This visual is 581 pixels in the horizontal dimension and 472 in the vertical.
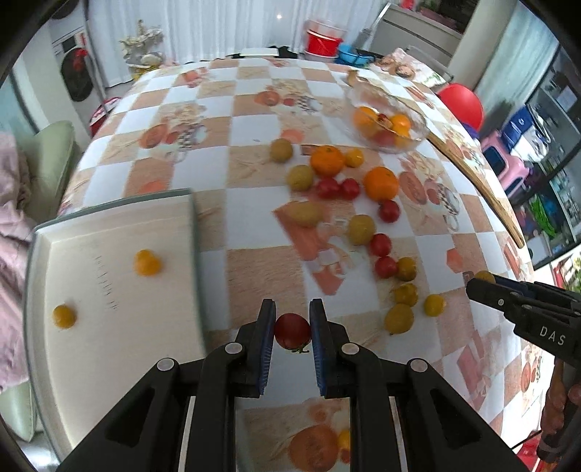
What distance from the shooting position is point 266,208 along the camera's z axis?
20.7cm

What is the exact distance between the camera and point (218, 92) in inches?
11.27

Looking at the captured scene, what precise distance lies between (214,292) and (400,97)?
0.508 m

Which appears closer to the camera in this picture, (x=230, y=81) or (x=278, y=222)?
(x=278, y=222)

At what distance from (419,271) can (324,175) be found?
13.8 centimetres

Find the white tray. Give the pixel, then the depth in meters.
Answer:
(109, 287), 0.148 meters

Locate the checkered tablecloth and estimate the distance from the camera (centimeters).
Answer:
(254, 269), 18.3 centimeters

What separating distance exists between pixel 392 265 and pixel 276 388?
14.0cm

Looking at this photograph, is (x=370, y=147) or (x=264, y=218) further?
(x=370, y=147)

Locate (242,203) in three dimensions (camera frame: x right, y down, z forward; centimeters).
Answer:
(-4.8, -4.2, 20.6)

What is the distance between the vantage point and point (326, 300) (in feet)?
0.590

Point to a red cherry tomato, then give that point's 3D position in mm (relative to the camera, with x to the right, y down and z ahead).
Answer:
(292, 331), at (0, 43, 110)

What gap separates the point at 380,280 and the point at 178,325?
0.579 feet

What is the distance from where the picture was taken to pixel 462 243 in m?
0.225

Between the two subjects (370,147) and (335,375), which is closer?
(335,375)

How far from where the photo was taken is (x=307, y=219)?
19.1cm

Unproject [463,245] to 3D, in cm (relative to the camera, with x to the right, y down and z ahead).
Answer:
(21.6, -0.4, 22.4)

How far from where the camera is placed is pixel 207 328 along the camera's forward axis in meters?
0.154

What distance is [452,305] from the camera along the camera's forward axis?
191 mm

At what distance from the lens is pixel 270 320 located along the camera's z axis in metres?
0.103
